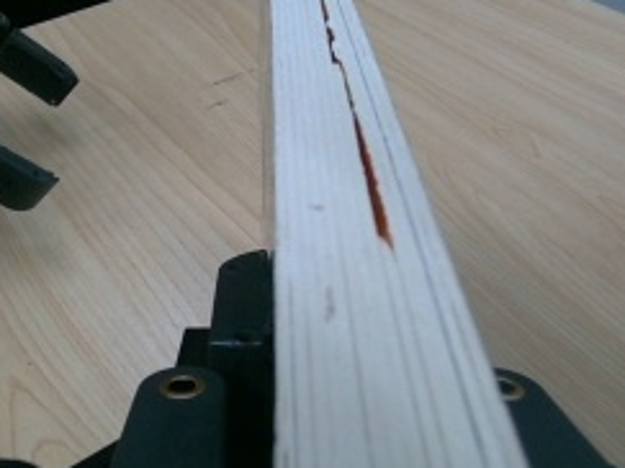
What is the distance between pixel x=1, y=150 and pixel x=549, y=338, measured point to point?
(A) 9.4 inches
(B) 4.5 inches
A
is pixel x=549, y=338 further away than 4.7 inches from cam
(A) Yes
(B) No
A
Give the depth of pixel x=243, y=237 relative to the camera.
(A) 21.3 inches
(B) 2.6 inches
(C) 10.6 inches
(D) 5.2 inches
C
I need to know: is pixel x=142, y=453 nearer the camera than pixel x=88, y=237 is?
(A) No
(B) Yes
B
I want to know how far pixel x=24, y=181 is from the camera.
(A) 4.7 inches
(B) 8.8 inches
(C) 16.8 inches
B
